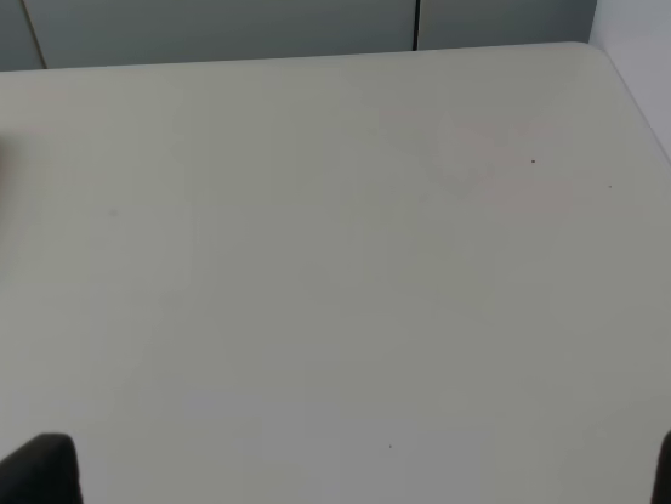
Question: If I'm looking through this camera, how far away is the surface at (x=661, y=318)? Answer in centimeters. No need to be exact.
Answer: Around 45cm.

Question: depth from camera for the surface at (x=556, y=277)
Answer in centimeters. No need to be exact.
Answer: 48cm, roughly.

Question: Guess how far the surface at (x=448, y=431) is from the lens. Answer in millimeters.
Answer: The camera is 404mm from the surface at (x=448, y=431).

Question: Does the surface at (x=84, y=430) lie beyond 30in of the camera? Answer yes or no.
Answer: No.

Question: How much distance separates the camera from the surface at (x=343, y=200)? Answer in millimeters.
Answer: Looks like 526mm.

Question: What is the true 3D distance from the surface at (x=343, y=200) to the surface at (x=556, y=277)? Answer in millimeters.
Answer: About 156mm.

